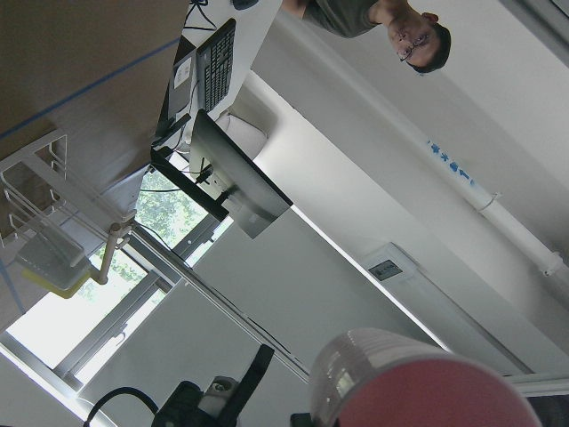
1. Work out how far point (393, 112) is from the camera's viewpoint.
About 2414 mm.
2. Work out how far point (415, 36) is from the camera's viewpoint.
About 1558 mm.
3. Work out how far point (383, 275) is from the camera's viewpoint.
About 2773 mm.
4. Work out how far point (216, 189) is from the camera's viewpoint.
About 1270 mm.
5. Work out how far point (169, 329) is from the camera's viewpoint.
About 2381 mm.
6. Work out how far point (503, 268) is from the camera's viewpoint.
About 2457 mm.
